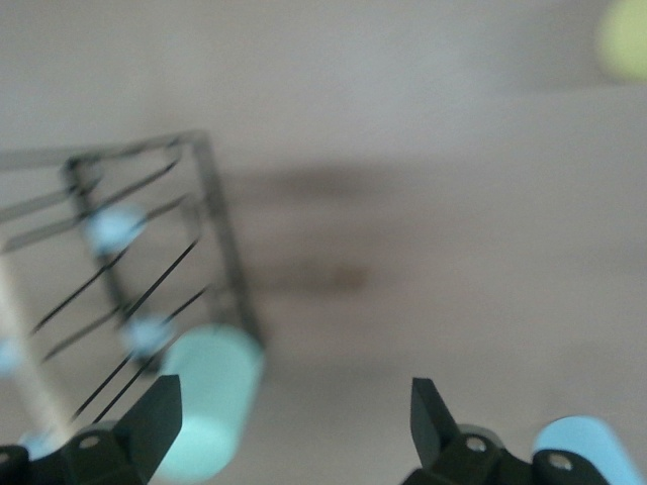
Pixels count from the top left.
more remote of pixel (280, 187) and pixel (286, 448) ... Pixel (286, 448).
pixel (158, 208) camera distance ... 0.364 meters.
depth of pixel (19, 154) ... 0.360 meters.
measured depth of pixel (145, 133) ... 0.346 meters.
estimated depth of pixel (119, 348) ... 0.411 meters.
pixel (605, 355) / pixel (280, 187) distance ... 0.349 meters.
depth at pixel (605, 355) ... 0.374 meters.
